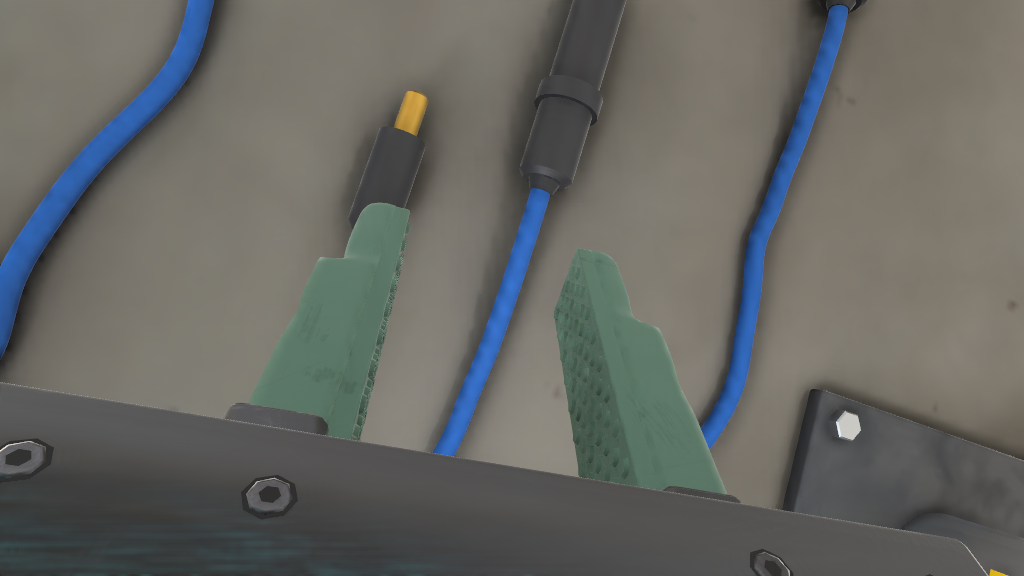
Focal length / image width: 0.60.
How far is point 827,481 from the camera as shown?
9.52 inches

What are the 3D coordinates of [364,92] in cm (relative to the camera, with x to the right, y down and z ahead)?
(-5.0, -6.7, 21.3)

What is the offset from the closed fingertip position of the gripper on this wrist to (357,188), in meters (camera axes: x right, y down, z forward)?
(-0.046, -0.028, 0.058)

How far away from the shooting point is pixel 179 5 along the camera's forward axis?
7.85 inches

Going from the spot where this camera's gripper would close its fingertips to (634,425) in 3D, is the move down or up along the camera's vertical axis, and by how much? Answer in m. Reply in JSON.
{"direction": "down", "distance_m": 0.028}

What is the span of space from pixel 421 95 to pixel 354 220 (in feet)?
0.16

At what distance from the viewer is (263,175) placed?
203mm

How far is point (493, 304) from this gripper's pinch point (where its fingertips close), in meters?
0.07

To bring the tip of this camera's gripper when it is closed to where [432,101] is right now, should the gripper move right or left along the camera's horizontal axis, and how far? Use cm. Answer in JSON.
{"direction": "left", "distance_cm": 2.1}

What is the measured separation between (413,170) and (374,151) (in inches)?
0.54

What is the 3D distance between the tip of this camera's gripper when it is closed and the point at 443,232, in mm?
68

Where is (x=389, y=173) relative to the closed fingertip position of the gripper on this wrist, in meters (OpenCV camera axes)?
(-0.032, -0.030, 0.045)

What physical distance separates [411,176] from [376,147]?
0.01 meters

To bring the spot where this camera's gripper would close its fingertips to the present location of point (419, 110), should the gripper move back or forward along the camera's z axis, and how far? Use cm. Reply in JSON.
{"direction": "forward", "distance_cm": 5.3}

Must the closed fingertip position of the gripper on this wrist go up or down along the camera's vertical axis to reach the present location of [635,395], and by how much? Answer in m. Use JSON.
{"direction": "down", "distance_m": 0.024}

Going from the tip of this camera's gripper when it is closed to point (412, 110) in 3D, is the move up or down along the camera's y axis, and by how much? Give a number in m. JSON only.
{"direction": "up", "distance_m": 0.052}

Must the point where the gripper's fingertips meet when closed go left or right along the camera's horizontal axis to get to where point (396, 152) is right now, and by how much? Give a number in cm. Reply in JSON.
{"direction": "left", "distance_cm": 3.0}

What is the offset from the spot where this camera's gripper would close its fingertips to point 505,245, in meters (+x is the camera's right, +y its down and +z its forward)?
(0.004, -0.009, 0.070)

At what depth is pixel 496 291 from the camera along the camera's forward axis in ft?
0.72

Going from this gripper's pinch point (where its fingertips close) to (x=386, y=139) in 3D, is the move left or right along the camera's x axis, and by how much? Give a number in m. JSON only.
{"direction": "left", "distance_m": 0.034}
